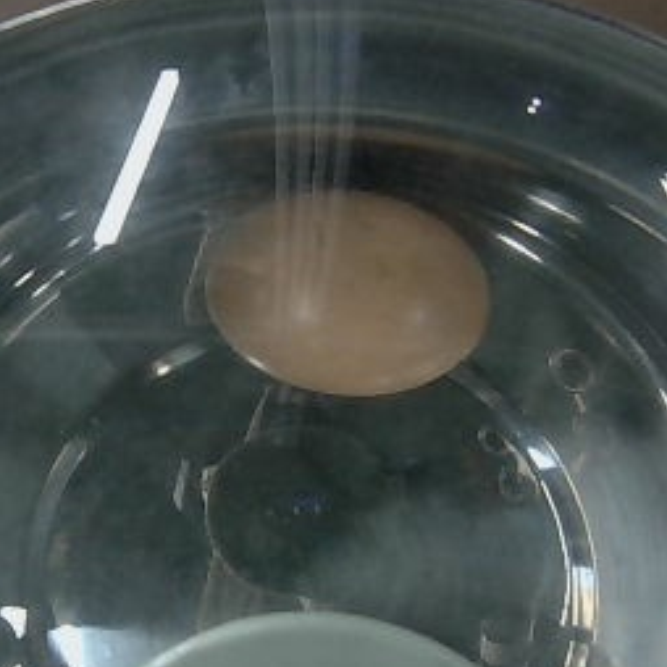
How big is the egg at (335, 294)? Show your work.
Real size ≈ 6.0 cm
Opposite edges: (206, 294), (489, 294)
Size in the image = 489 - 206 = 283 px
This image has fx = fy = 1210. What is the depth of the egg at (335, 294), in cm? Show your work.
Distance from the camera = focal length * real size / size in the image = 1210 * 6.0 / 283 = 25.7 cm
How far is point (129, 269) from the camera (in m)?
0.254
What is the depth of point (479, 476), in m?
0.280
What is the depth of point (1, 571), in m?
0.277
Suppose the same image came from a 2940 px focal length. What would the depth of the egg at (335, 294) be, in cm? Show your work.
Distance from the camera = focal length * real size / size in the image = 2940 * 6.0 / 283 = 62.3 cm
